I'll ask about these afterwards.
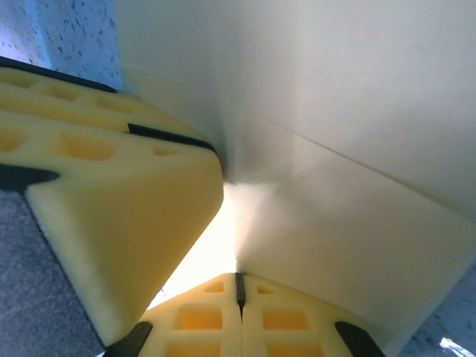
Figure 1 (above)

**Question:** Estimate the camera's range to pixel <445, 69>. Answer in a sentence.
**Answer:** It's 4.1 cm away.

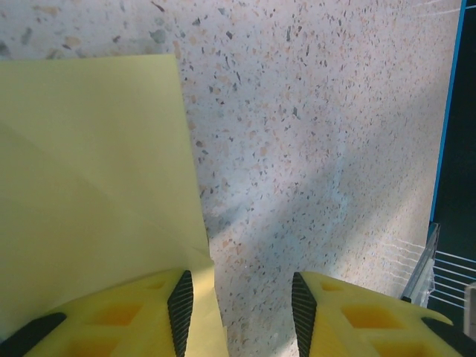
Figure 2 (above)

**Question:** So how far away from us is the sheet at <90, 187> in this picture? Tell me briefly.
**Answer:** Approximately 7.0 cm.

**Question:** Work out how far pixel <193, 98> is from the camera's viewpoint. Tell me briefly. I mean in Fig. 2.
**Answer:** Somewhere near 8.9 cm.

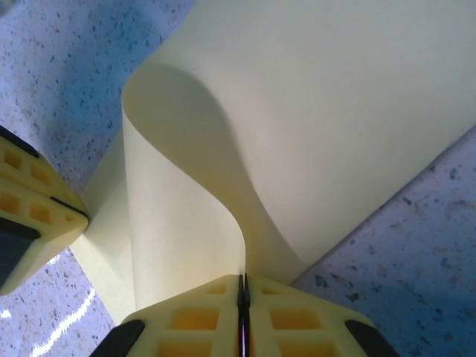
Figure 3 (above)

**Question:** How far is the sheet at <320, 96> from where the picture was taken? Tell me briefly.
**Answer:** About 8.7 cm from the camera.

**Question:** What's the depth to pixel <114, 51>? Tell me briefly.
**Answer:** Roughly 13.0 cm.

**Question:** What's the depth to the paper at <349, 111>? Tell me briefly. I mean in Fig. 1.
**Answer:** Approximately 5.2 cm.

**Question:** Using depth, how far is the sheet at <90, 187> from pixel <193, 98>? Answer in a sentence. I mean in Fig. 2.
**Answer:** It's about 4.0 cm.

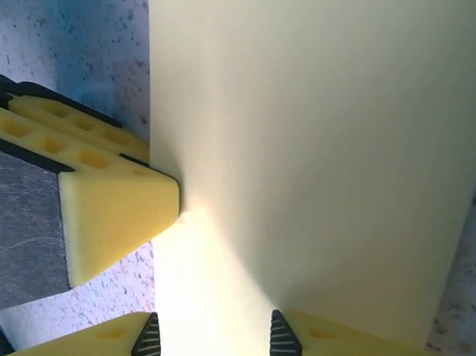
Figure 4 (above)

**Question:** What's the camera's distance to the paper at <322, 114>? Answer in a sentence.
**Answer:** The camera is 8.9 cm from the paper at <322, 114>.

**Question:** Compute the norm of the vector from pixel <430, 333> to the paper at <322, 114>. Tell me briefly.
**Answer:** roughly 5.0 cm

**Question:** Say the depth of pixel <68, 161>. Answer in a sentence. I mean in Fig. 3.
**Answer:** It's roughly 14.9 cm from the lens.

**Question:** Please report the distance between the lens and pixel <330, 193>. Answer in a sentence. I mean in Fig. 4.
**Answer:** Its depth is about 9.2 cm.

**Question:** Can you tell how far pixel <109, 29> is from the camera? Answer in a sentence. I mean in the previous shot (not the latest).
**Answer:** I'd estimate 13.1 cm.

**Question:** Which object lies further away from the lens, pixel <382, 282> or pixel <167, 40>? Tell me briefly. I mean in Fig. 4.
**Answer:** Pixel <167, 40>, by depth.

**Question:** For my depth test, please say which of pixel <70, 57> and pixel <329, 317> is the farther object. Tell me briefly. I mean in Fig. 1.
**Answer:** Pixel <70, 57>, I'd say.

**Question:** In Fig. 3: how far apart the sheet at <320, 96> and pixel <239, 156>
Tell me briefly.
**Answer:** Roughly 3.2 cm in a straight line.

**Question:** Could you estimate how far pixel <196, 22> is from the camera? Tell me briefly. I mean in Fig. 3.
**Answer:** 10.6 cm, roughly.

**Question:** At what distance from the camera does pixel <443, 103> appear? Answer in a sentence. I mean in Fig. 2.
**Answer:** The camera is 39.8 cm from pixel <443, 103>.

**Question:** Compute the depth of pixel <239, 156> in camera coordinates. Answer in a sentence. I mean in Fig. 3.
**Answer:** Its depth is about 10.0 cm.

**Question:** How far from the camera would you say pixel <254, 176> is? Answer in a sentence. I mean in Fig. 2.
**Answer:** It's about 11.8 cm away.

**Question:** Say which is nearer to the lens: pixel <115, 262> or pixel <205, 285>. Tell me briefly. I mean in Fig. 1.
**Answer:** Should be pixel <115, 262>.

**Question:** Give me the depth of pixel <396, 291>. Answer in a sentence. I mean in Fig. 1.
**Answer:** I'd say 6.1 cm.

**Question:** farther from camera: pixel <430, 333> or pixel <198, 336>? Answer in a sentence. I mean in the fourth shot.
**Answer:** Pixel <198, 336> is more distant.

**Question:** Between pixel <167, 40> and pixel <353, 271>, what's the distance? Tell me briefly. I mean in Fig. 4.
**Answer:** ~8.3 cm

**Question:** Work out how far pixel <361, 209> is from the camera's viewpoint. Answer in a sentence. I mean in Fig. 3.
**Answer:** Pixel <361, 209> sits about 8.3 cm away.

